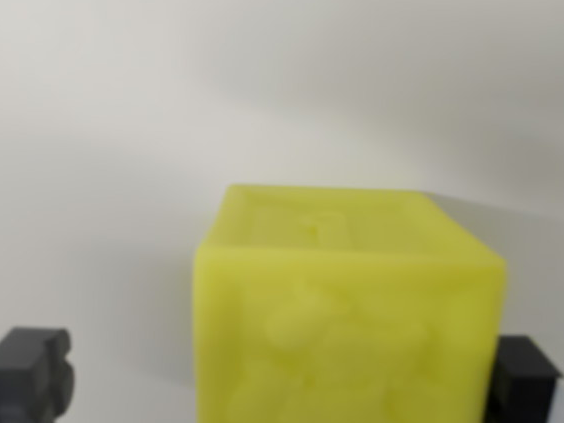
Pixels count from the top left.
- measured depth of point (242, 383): 10 centimeters.
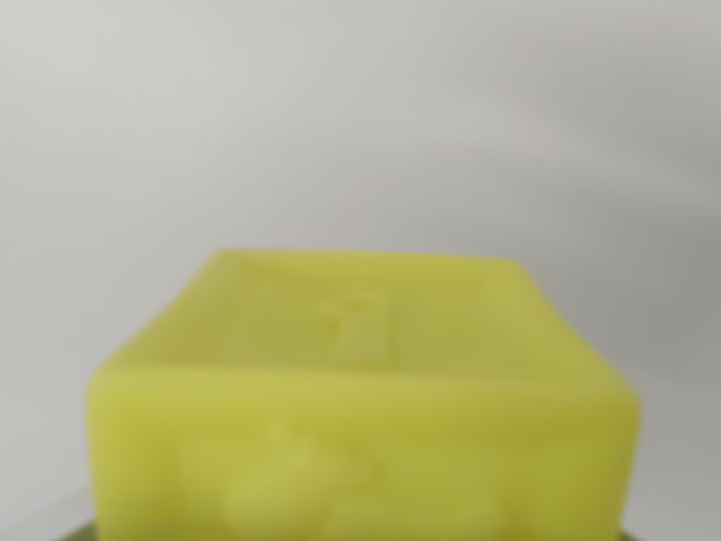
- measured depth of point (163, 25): 30 centimeters.
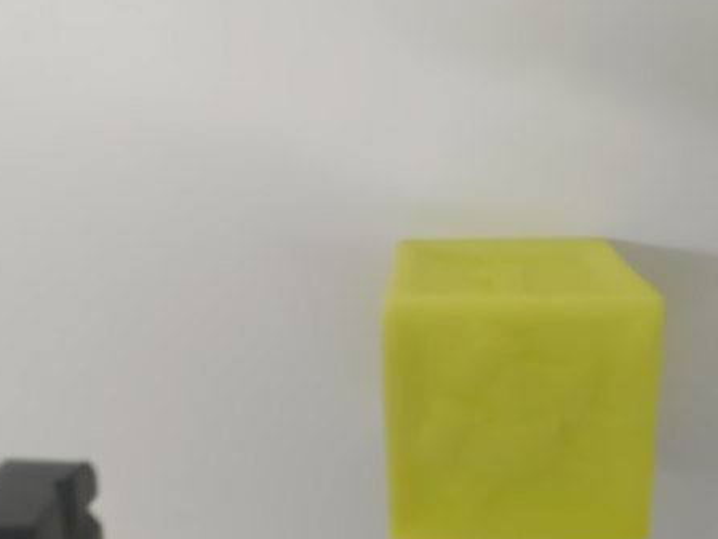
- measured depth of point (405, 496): 17 centimeters.
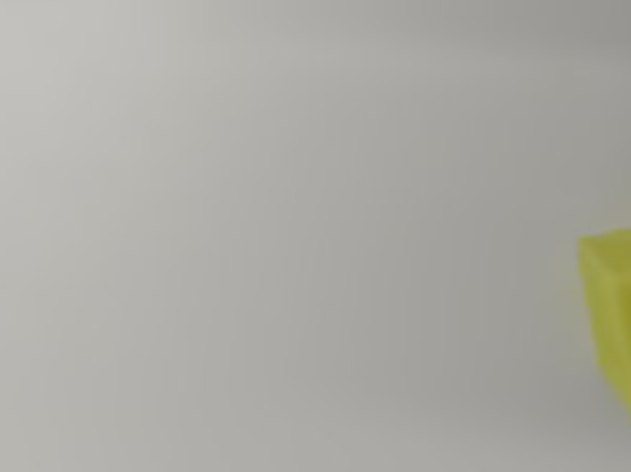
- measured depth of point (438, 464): 45 centimeters.
